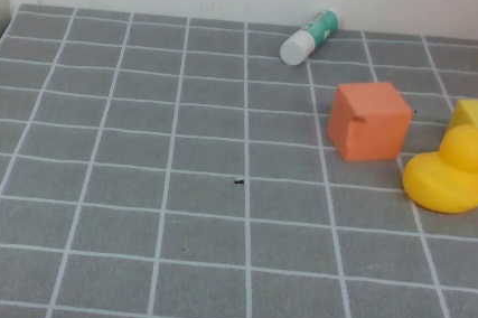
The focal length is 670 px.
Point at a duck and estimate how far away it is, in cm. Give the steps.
Position in the image: (446, 181)
Edges: (440, 211), (454, 127)
Size in pixels = √((454 − 440)² + (211 − 127)²) = 85 px
Actual size ≈ 5.0 cm
Distance = focal length × actual size / size in pixels = 670 × 5.0 / 85 = 39.4 cm
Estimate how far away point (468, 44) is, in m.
0.567
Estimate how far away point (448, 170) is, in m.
0.395
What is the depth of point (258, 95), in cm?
50.1
